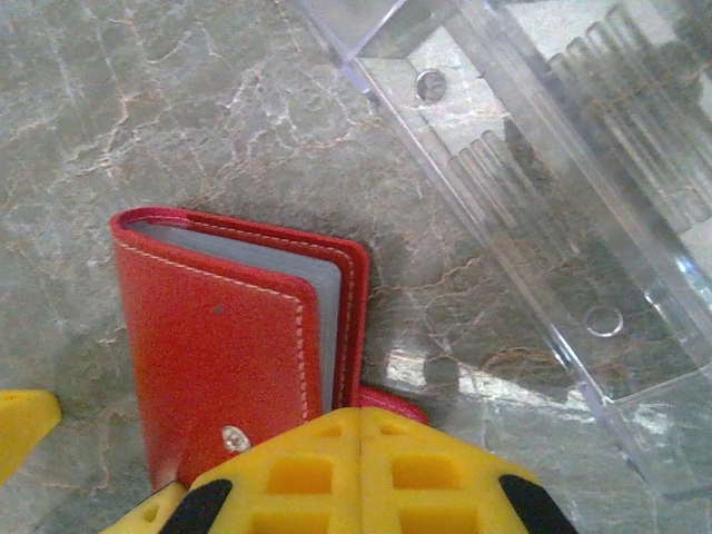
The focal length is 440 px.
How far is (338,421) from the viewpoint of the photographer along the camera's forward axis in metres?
0.083

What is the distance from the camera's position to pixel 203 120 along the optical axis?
121 mm

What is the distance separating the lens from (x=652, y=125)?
80 mm

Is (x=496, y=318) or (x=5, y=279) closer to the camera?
(x=496, y=318)

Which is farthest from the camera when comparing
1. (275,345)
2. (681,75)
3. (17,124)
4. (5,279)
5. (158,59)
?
(5,279)

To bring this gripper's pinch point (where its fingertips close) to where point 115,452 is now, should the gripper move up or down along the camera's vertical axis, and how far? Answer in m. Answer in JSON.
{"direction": "down", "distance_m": 0.045}

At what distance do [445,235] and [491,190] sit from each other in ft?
0.047

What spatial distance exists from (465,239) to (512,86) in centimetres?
3.4

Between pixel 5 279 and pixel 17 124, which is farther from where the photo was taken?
pixel 5 279

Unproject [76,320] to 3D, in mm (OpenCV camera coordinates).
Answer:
(-113, 23, 171)

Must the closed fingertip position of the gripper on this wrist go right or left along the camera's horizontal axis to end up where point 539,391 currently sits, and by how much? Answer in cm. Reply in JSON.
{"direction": "right", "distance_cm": 4.2}

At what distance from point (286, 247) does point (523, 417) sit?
72mm

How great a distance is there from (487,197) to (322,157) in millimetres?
42

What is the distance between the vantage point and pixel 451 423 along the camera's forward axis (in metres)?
0.114

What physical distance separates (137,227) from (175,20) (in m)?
0.057

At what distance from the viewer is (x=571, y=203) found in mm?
89

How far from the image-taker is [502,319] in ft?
0.332

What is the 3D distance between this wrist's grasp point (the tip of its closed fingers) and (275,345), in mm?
26

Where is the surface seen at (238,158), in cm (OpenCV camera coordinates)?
(-3.4, -2.9, 12.0)

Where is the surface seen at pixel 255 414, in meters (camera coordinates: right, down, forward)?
(-0.027, 0.039, 0.111)

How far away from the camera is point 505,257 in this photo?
0.097 meters

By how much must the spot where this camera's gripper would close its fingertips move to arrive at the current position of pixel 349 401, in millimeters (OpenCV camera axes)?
(-3, 1, 22)

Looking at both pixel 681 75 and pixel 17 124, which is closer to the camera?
pixel 681 75

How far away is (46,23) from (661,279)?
0.185m

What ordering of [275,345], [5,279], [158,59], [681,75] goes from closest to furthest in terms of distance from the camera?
[681,75], [275,345], [158,59], [5,279]

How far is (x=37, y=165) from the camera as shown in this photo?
0.513 feet

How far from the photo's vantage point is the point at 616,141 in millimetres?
83
